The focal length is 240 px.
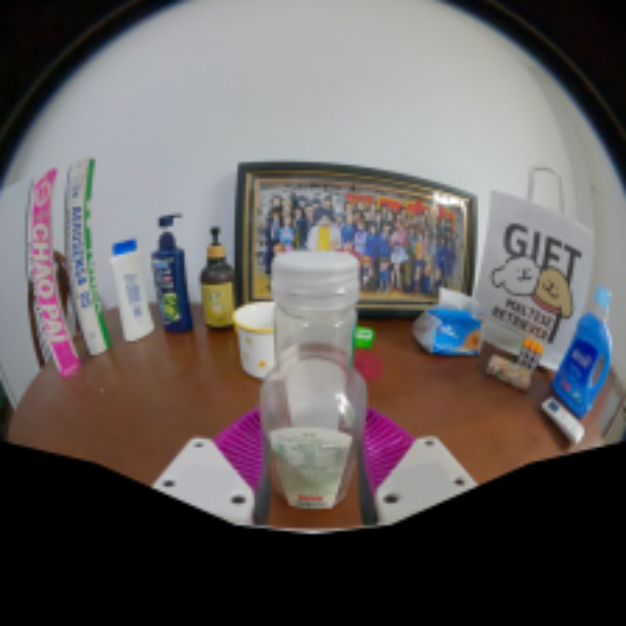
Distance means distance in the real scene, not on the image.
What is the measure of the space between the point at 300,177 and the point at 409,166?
0.288 meters

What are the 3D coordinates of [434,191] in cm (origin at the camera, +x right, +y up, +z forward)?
(29.0, 29.1, 48.6)

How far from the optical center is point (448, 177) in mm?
518

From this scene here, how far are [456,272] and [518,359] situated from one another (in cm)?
28.9

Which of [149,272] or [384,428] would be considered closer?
[384,428]

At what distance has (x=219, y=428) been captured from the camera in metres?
0.250

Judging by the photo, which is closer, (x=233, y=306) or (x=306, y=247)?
(x=233, y=306)

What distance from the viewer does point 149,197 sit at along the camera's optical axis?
1.565 ft

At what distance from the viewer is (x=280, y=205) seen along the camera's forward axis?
1.604ft

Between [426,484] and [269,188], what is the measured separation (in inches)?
21.61

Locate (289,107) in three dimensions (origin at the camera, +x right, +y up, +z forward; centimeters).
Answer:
(-6.2, 49.7, 43.2)

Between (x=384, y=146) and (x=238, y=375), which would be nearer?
(x=238, y=375)

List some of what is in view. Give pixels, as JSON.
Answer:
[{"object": "clear cup", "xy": [314, 428]}]

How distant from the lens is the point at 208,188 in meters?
0.494

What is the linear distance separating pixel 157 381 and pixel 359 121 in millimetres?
691

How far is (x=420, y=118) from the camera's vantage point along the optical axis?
449 mm

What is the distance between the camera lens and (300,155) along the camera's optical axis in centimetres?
48.6

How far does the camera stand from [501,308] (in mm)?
427
